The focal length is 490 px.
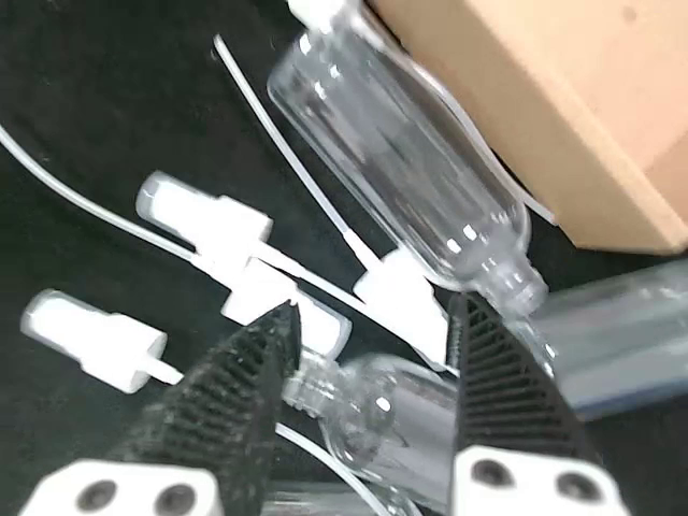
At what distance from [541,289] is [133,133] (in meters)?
0.155

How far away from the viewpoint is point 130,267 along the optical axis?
0.180 m

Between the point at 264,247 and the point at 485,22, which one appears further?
the point at 264,247

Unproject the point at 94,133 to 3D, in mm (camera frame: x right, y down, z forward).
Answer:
(-87, -44, 177)

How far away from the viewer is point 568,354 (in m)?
0.170

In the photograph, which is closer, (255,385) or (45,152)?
(255,385)

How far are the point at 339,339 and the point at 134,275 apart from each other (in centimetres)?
7.9

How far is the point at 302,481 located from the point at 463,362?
11.1 centimetres

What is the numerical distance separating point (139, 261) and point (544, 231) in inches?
6.08

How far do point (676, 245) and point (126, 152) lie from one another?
18.0cm

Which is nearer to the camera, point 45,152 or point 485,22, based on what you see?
point 485,22

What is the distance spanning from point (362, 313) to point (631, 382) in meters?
0.096

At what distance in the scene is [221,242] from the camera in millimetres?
171

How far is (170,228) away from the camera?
17.7 cm

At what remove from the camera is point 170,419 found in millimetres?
92

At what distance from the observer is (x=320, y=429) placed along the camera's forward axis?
0.610 feet

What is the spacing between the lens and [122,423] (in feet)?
0.602

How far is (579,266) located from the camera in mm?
194

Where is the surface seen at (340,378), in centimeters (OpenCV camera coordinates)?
(0.2, 4.5, 17.8)

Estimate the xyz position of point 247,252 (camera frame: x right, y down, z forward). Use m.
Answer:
(-0.031, -0.001, 0.175)

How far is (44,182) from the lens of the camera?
0.580ft
